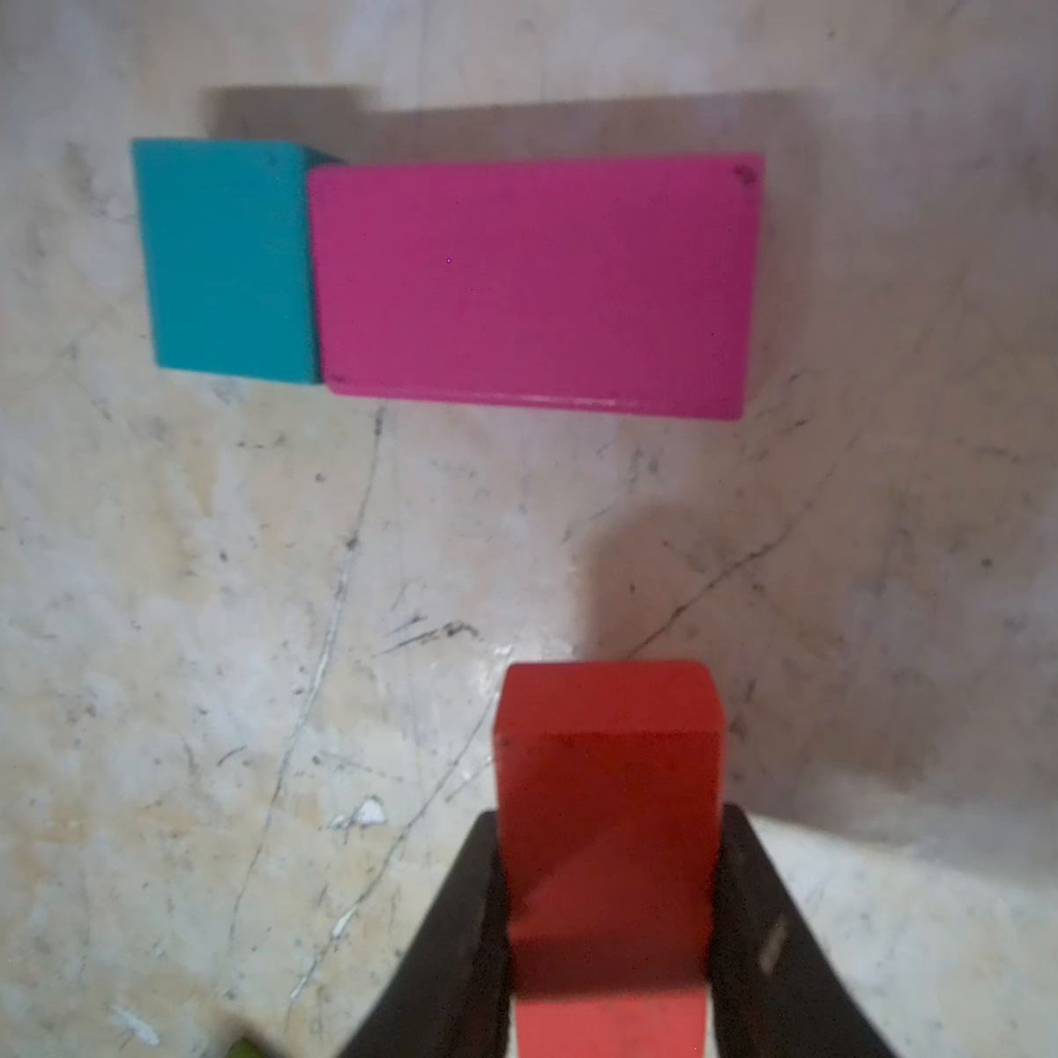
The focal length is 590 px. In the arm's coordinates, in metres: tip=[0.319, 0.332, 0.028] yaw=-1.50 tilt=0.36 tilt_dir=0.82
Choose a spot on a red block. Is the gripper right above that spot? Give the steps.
Red block: pixel (607, 736)
Where the gripper would land: (603, 862)
Gap right in the picture ≈ 0.003 m
Gap up in the picture ≈ 0.027 m
Picture right, in the arm's axes = (cos(yaw), sin(yaw)) = (cos(-1.50), sin(-1.50)) = (0.071, -0.997)
Picture up, in the arm's axes = (-sin(yaw), cos(yaw)) = (0.997, 0.071)
Move = gap right · picture right + gap up · picture up = 0.003 · (0.071, -0.997) + 0.027 · (0.997, 0.071) = (0.027, -0.001) m
Goal = tip + move = (0.319, 0.332) + (0.027, -0.001) = (0.346, 0.331) m
Distance to move = √(0.027² + (-0.001)²) = 0.027 m
Lined up (within 0.02 m)? 0.027 ≥ 0.02, so no
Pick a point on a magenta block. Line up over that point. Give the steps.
Magenta block: pixel (542, 284)
Where the gripper would land: (603, 862)
Gap right in the picture ≈ -0.009 m
Gap up in the picture ≈ 0.082 m
Picture right, in the arm's axes = (cos(yaw), sin(yaw)) = (cos(-1.50), sin(-1.50)) = (0.071, -0.997)
Picture up, in the arm's axes = (-sin(yaw), cos(yaw)) = (0.997, 0.071)
Move = gap right · picture right + gap up · picture up = -0.009 · (0.071, -0.997) + 0.082 · (0.997, 0.071) = (0.081, 0.015) m
Goal = tip + move = (0.319, 0.332) + (0.081, 0.015) = (0.400, 0.347) m
Distance to move = √(0.081² + 0.015²) = 0.082 m
Lined up already (within 0.02 m)? 0.082 ≥ 0.02, so no
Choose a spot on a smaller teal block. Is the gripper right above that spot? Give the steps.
Smaller teal block: pixel (225, 214)
Where the gripper would land: (603, 862)
Gap right in the picture ≈ -0.059 m
Gap up in the picture ≈ 0.092 m
Picture right, in the arm's axes = (cos(yaw), sin(yaw)) = (cos(-1.50), sin(-1.50)) = (0.071, -0.997)
Picture up, in the arm's axes = (-sin(yaw), cos(yaw)) = (0.997, 0.071)
Move = gap right · picture right + gap up · picture up = -0.059 · (0.071, -0.997) + 0.092 · (0.997, 0.071) = (0.088, 0.065) m
Goal = tip + move = (0.319, 0.332) + (0.088, 0.065) = (0.407, 0.397) m
Distance to move = √(0.088² + 0.065²) = 0.109 m
Lined up (within 0.02 m)? 0.109 ≥ 0.02, so no
